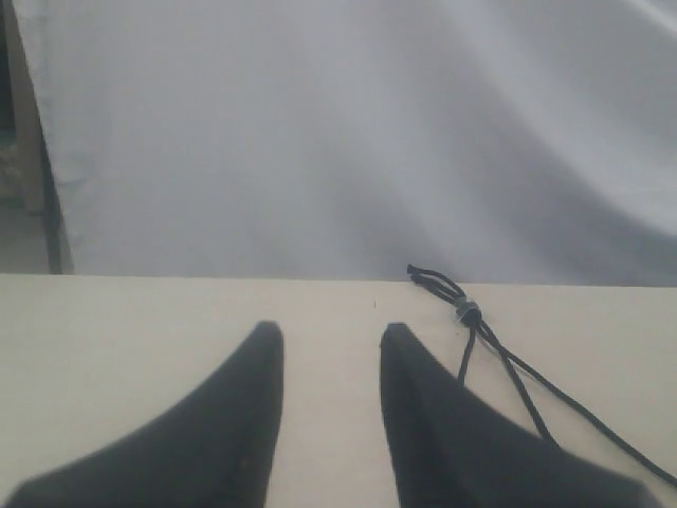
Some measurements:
1. Please estimate how far pixel (644, 298) lies from the dark post at (49, 211).
A. 129.1 centimetres
B. 39.0 centimetres
C. 86.6 centimetres
D. 58.1 centimetres
C
2. the camera and the dark post at (49, 211) less than 40 centimetres apart?
A. No
B. Yes
A
3. So how much further back is pixel (596, 245) than pixel (309, 304), then?
A. 201.1 centimetres
B. 107.5 centimetres
C. 57.4 centimetres
D. 30.7 centimetres
D
4. From the camera's point of view, is pixel (553, 187) or pixel (71, 276) farther away?
A. pixel (553, 187)
B. pixel (71, 276)
A
5. How far does the camera sit from pixel (644, 298)?
A. 74.6 centimetres
B. 34.4 centimetres
A
6. Range to pixel (472, 75)?
A. 78.8 centimetres
B. 48.2 centimetres
C. 128.7 centimetres
D. 29.5 centimetres
A
7. What's the camera depth reading for pixel (494, 92)?
A. 80.4 centimetres
B. 121.1 centimetres
A
8. Distance, pixel (596, 245) to pixel (494, 92)?
A. 35.3 centimetres
B. 16.7 centimetres
A
